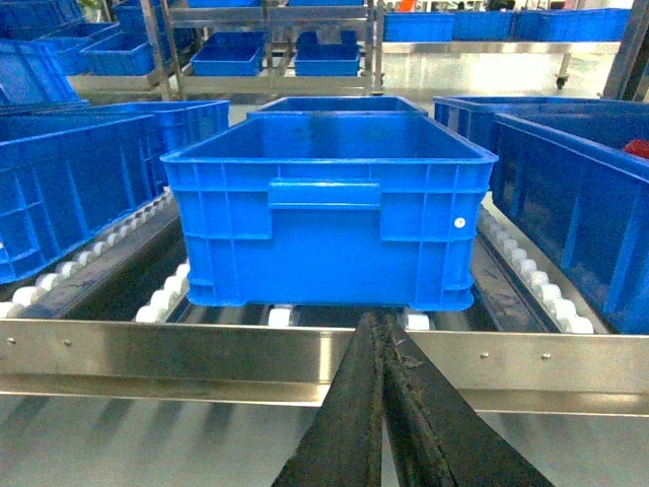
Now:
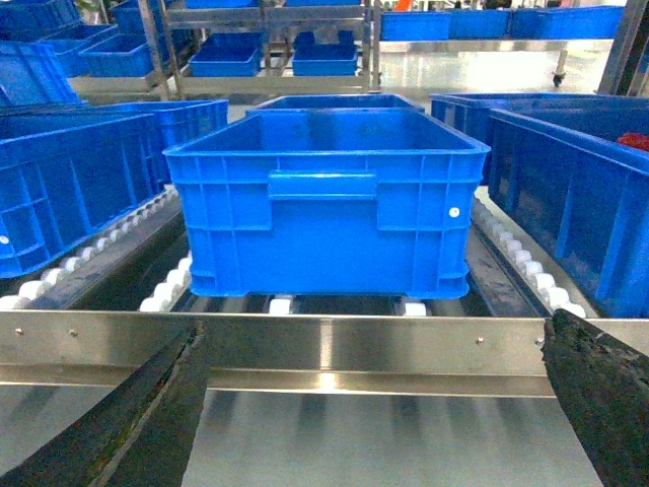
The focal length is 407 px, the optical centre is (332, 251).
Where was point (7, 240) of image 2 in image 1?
[1, 246]
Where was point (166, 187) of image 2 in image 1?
[166, 189]
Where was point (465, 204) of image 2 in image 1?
[472, 215]
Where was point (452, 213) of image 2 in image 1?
[458, 224]
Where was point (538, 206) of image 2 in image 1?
[544, 213]
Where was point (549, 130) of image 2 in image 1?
[556, 137]
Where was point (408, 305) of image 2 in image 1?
[411, 317]
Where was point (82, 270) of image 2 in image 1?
[78, 276]
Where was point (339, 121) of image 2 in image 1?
[341, 124]
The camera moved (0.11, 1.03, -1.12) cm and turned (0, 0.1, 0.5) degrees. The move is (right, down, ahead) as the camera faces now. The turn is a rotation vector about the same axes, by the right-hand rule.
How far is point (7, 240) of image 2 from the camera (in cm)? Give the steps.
In image 1: (1, 246)
Lens distortion: small
With the camera's turn undone = (1, 246) rotated by (0, -0.1, -0.5) degrees = (0, 249)
Shift in y = 249 - 240 = 9 px, too small to triangulate
Depth ~ 48.2 cm
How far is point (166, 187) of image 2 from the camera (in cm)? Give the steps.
In image 1: (166, 189)
Lens distortion: small
With the camera's turn undone = (166, 189) rotated by (0, -0.1, -0.5) degrees = (165, 190)
Shift in y = 190 - 187 = 3 px, too small to triangulate
Depth ~ 91.3 cm
